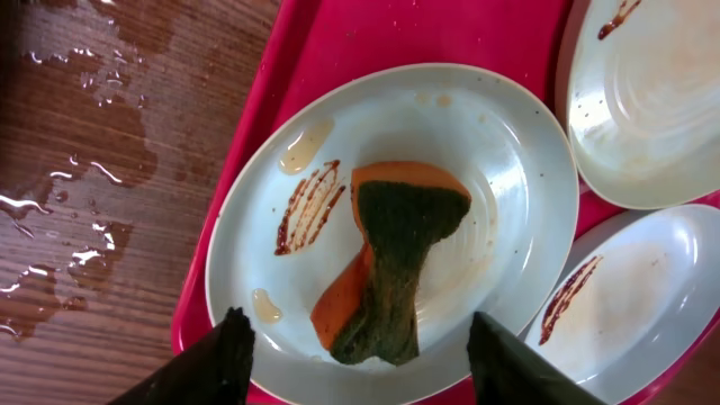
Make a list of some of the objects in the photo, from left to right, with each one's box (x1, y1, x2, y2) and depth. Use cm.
- red tray: [171, 0, 622, 404], 14.0 cm
- white plate: [206, 64, 578, 404], 17.7 cm
- white plate: [525, 205, 720, 404], 27.8 cm
- white plate: [558, 0, 720, 209], 19.5 cm

